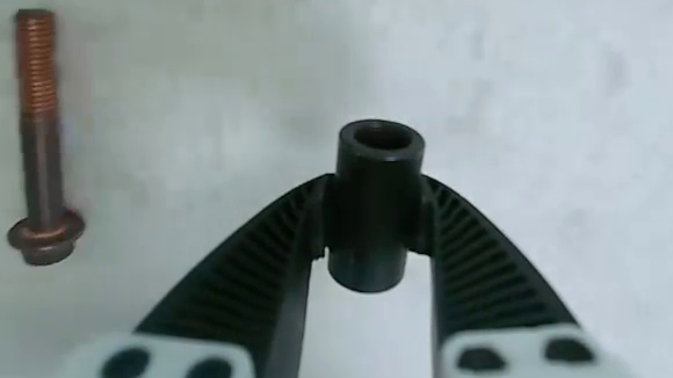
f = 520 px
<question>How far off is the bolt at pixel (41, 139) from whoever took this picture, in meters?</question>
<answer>about 0.146 m</answer>
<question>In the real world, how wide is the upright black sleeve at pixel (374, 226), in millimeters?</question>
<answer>about 21 mm</answer>
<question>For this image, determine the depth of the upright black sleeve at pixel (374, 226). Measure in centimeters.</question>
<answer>about 11.6 cm</answer>
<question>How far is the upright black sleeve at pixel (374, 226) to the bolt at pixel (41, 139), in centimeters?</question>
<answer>about 10.0 cm</answer>
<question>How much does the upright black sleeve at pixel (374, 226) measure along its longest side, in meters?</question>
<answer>about 0.040 m</answer>
